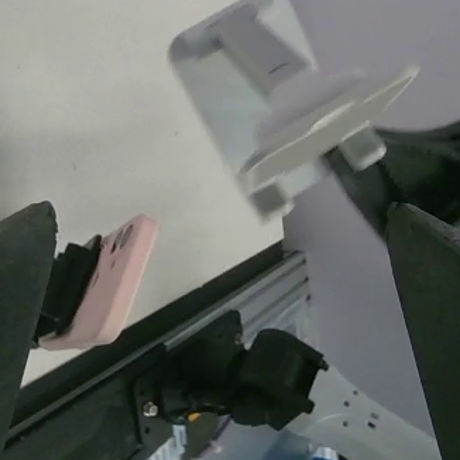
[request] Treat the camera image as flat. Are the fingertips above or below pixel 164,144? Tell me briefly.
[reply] In the camera image, the fingertips are below pixel 164,144.
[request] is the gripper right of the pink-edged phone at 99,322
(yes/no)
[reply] Yes
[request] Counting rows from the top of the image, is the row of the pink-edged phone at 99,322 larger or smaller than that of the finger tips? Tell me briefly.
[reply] The row number is larger for the pink-edged phone at 99,322.
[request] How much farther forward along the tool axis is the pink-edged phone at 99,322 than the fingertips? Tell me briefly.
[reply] Still 3.5 cm.
